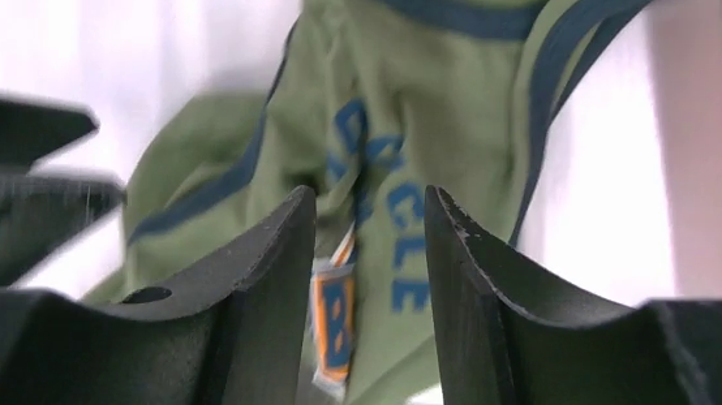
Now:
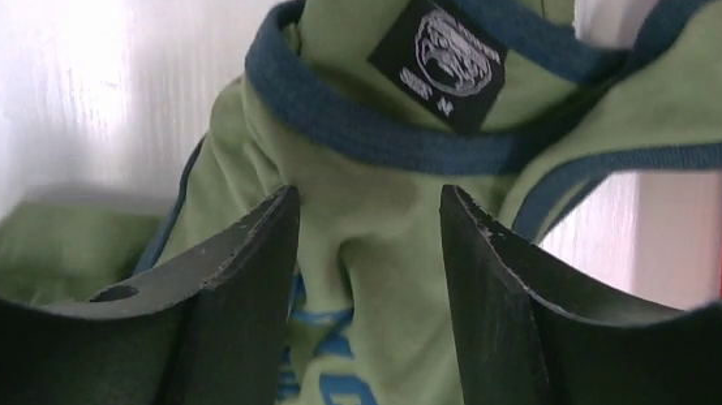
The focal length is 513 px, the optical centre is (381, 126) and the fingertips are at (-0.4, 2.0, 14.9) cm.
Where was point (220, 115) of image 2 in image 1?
out of view
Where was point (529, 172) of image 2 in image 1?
[538, 27]
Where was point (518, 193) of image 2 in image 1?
[533, 45]
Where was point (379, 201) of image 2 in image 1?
[422, 53]
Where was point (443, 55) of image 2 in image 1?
out of view
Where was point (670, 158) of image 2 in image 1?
out of view
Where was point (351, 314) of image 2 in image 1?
[403, 138]
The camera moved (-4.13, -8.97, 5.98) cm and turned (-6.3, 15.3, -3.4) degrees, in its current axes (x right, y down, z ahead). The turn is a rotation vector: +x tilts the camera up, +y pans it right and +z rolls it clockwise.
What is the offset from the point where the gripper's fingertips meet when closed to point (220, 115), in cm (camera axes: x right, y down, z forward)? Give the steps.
Same point in image 1: out of view, so can't triangulate
Estimated depth ≈ 16.9 cm
Right of the camera = (x - centre x) · depth / focal length = (220 - 381) · 16.9 / 513 = -5.3 cm
Down from the camera = (y - centre y) · depth / focal length = (115 - 126) · 16.9 / 513 = -0.4 cm
Offset = (right, down, depth) - fingertips = (-5.3, -0.4, 16.9) - (-0.4, 2.0, 14.9) = (-4.9, -2.4, 2.0) cm
Between the fingers? no
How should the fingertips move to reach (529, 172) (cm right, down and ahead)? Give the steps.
Same point in image 1: (538, 27)
Lens distortion: small
Corrected for the turn = (538, 27) rotated by (6.3, -15.3, 3.4) degrees = (406, -22)
Parallax in y = -22 - 172 = -194 px
Pixels from centre = -22 - 126 = -148 px
Depth = (focal length · move down - pixels from centre · move ahead) / parallax = (513 · (-8.97) - (-148) · 5.98) / (-194) = (-4601.61 - (-885.04)) / (-194) = -3716.57 / (-194) = 19.2 cm
Right of the camera = (x - centre x) · depth / focal length = (529 - 381) · 19.2 / 513 = 5.5 cm
Down from the camera = (y - centre y) · depth / focal length = (172 - 126) · 19.2 / 513 = 1.7 cm
Offset = (right, down, depth) - fingertips = (5.5, 1.7, 19.2) - (-0.4, 2.0, 14.9) = (5.9, -0.3, 4.3) cm
Between the fingers? no
